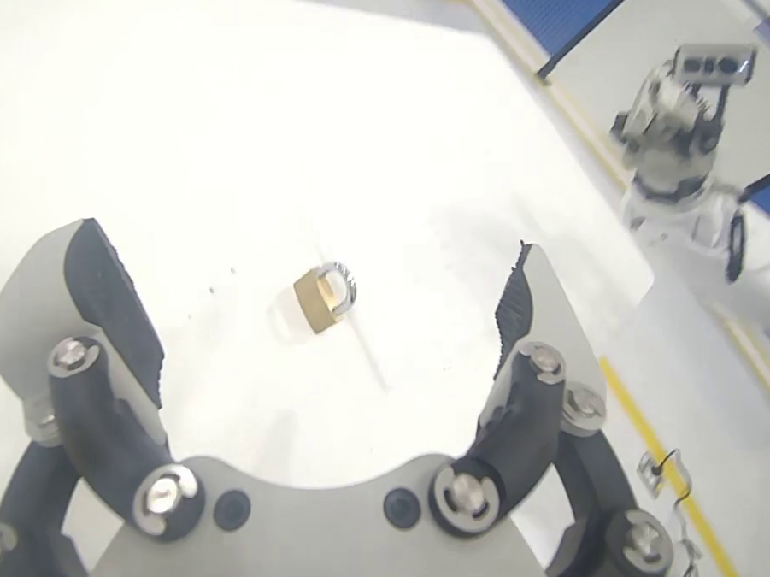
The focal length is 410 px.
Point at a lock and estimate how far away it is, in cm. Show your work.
Position in the image: (322, 299)
Edges: (311, 268), (341, 321)
Apparent size = sqrt((341 - 311)**2 + (321 - 268)**2) = 61 px
True size ~ 4.5 cm
Depth = focal length * true size / apparent size = 410 * 4.5 / 61 = 30.2 cm
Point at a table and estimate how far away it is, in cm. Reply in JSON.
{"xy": [55, 79], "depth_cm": 31.2}
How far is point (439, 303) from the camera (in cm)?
40.6
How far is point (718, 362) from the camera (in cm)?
224.6
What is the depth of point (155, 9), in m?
0.40
